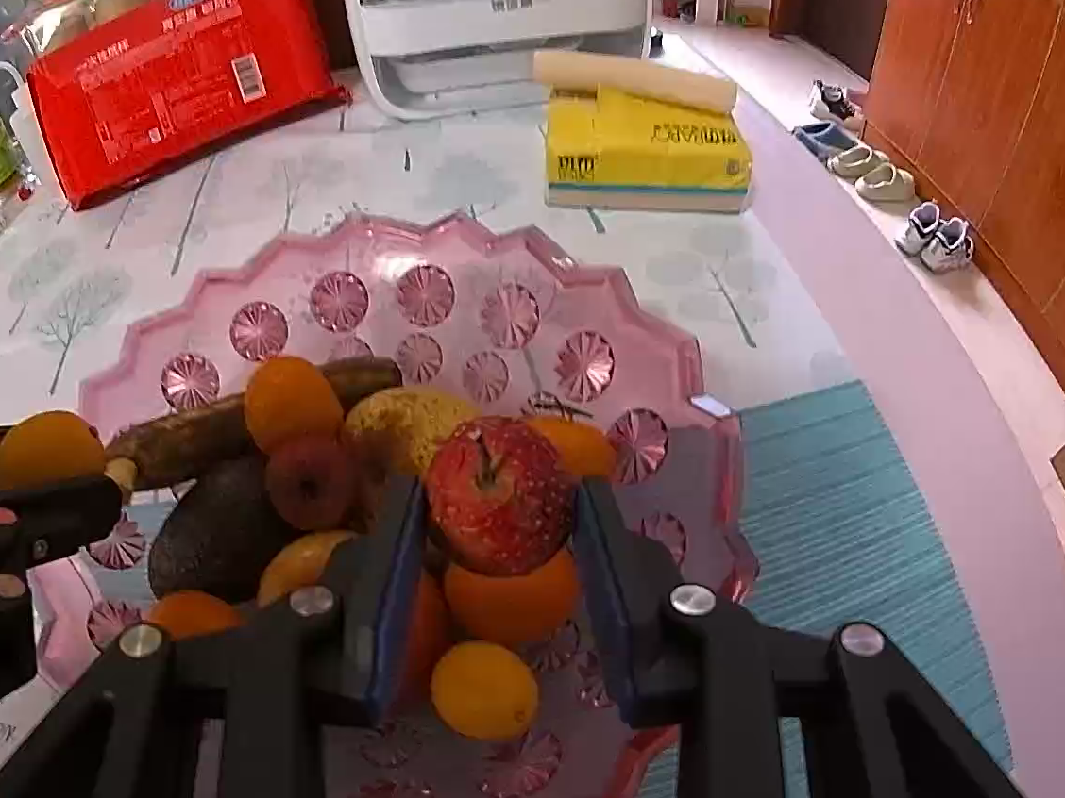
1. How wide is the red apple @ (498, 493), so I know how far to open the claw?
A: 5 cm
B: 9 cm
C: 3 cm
C
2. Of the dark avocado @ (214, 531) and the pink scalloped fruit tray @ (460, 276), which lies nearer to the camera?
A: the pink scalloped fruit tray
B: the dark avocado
B
